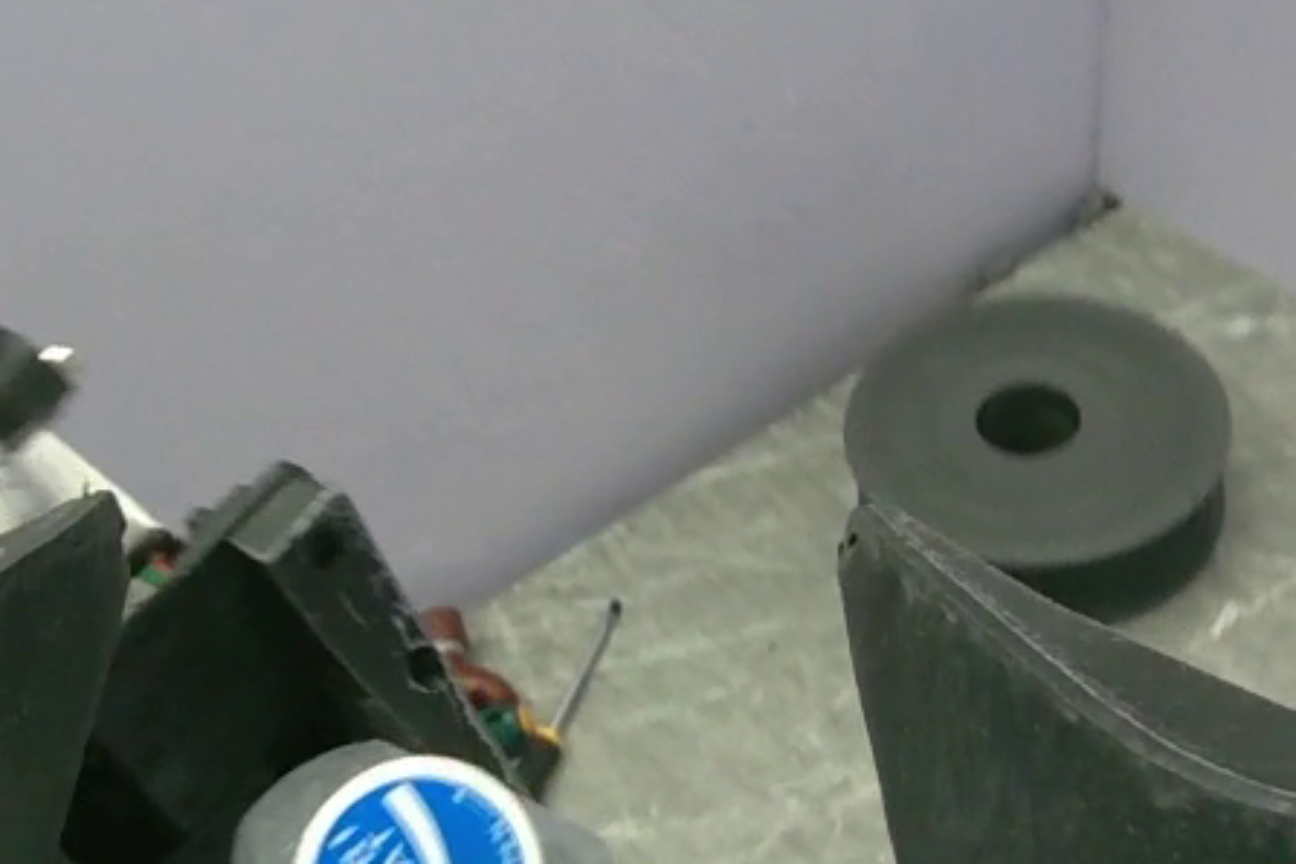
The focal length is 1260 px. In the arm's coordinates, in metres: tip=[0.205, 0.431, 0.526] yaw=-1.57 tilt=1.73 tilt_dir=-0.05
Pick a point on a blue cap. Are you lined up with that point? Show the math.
Blue cap: at (421, 859)
Going straight down, the gripper lands: below the image
Error right in the image ≈ -0.014 m
Error up in the image ≈ -0.029 m (measured parallel to the ground, though from here the point appears above the landing spot)
Image right, in the arm's axes = (cos(yaw), sin(yaw)) = (cos(-1.57), sin(-1.57)) = (0.001, -1.000)
Image up, in the arm's axes = (-sin(yaw), cos(yaw)) = (1.000, 0.001)
Move = error right × image right + error up × image up = -0.014 × (0.001, -1.000) + (-0.029) × (1.000, 0.001) = (-0.029, 0.014) m
Target = tip + move = (0.205, 0.431) + (-0.029, 0.014) = (0.176, 0.445) m
Length of the move = √((-0.029)² + 0.014²) = 0.032 m
Lined up (within 0.02 m)? 0.032 ≥ 0.02, so no
